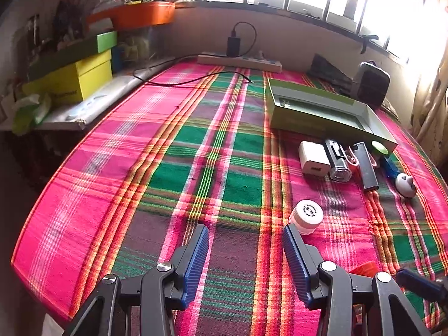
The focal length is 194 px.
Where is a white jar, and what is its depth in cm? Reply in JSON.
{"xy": [305, 215], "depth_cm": 15.5}
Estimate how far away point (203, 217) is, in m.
0.159
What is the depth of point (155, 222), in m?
0.151
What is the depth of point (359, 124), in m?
0.349
